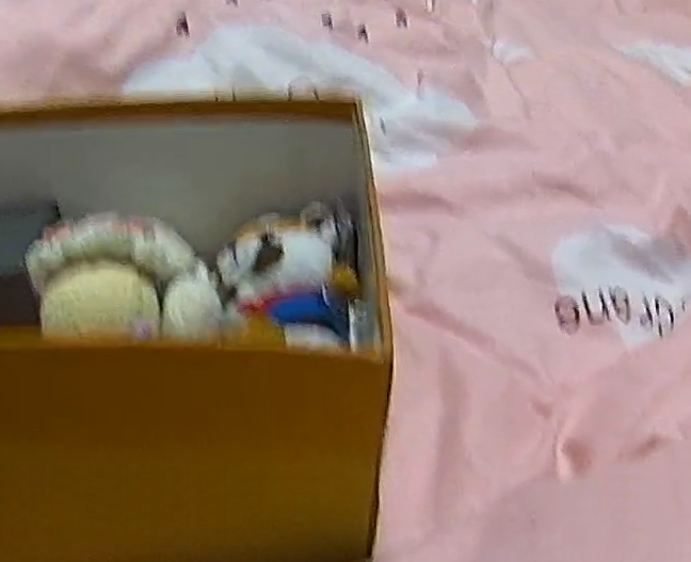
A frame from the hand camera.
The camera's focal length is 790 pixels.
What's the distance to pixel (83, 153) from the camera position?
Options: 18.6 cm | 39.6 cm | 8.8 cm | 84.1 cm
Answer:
39.6 cm
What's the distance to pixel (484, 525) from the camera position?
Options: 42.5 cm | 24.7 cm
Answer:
24.7 cm
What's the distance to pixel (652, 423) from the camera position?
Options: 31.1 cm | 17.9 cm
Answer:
31.1 cm
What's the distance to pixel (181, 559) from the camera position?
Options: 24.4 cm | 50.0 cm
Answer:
24.4 cm
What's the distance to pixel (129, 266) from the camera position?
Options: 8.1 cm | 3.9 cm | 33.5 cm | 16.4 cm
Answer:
33.5 cm
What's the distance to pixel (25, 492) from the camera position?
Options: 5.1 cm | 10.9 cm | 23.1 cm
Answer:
23.1 cm
